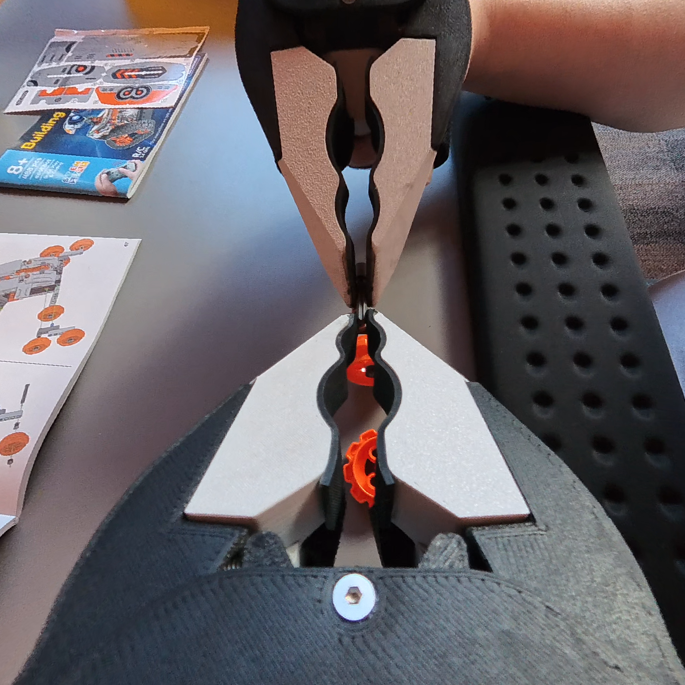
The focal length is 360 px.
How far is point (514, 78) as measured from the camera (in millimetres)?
233

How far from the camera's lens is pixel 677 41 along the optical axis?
21.1 cm

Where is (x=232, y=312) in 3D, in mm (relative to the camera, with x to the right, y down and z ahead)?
(-70, -19, 239)

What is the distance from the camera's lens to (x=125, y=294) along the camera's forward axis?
0.255 metres

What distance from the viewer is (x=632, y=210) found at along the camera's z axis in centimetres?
105.2

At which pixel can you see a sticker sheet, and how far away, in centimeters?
(103, 82), 35.9 centimeters

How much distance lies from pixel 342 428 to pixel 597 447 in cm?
12.6

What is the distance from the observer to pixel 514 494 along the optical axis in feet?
0.213

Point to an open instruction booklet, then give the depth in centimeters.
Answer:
[8,360], 23.9 centimeters

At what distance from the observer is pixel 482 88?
0.243 metres

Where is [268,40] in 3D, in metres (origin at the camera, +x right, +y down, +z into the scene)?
(-0.028, -0.117, 0.143)

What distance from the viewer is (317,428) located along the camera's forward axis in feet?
0.271

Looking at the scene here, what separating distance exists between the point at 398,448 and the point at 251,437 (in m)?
0.033

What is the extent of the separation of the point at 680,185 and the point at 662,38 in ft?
4.138

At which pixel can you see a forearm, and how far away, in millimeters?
[607,51], 217 millimeters

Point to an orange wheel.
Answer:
(359, 362)

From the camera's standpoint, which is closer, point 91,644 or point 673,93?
point 91,644

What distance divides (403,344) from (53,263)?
0.924 feet

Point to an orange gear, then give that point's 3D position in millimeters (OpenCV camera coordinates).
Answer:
(361, 468), at (11, 65, 181)

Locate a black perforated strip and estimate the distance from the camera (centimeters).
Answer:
(584,337), 18.2 centimeters

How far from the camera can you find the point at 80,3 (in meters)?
0.433

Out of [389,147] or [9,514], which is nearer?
[389,147]

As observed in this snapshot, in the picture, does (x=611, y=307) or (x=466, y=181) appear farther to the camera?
(x=466, y=181)
